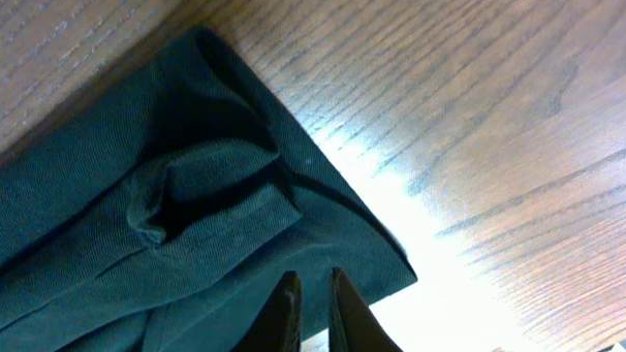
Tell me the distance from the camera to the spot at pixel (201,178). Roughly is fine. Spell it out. Fifteen centimetres
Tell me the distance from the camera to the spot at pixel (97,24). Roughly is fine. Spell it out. Twelve centimetres
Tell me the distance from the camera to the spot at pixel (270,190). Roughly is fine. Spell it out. Sixteen centimetres
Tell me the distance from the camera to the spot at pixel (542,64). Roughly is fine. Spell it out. Fifteen centimetres
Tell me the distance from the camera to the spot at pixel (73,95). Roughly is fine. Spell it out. Thirteen centimetres
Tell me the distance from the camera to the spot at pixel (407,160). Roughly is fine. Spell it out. Sixteen centimetres
